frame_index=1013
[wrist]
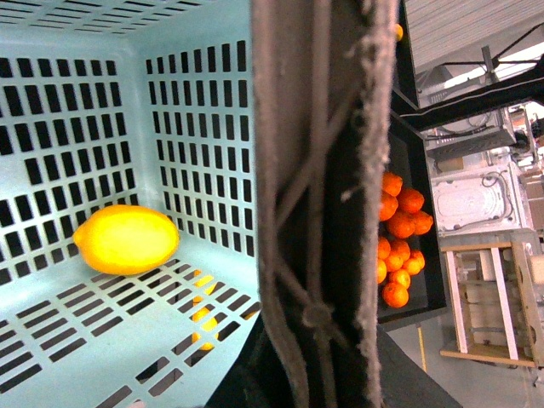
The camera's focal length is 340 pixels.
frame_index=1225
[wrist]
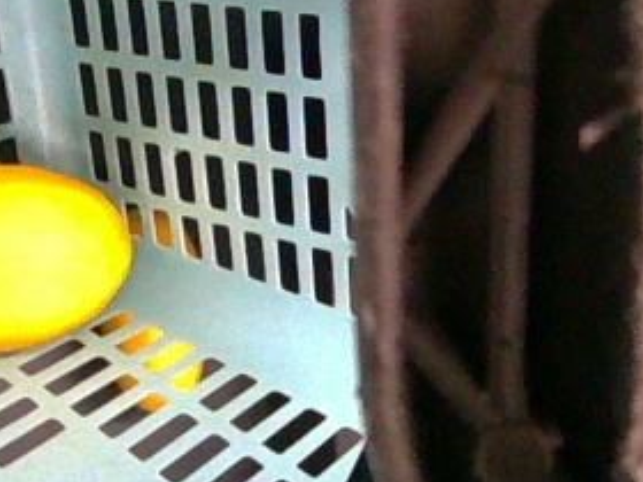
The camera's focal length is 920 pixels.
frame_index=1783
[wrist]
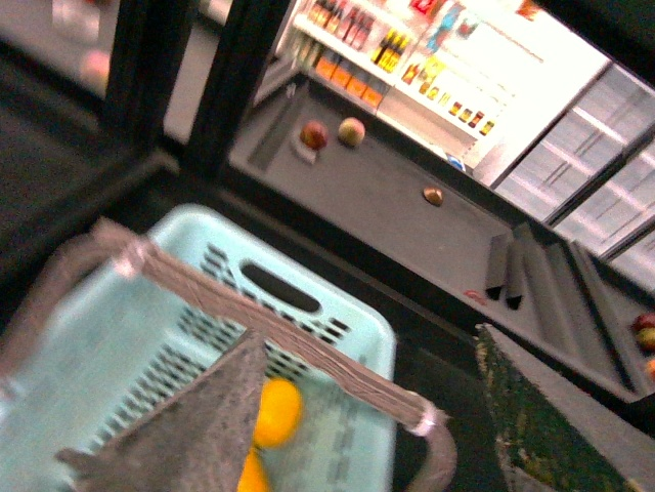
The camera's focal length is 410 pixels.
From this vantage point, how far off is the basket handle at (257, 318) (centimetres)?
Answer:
24.3 cm
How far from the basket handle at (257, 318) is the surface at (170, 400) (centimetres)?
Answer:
17.5 cm
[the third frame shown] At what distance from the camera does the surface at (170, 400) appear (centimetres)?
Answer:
7.0 cm
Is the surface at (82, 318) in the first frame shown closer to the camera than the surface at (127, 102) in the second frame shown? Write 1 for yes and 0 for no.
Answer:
1
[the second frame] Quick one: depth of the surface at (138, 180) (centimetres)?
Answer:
33.3 cm
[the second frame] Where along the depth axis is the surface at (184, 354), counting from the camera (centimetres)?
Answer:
32.0 cm
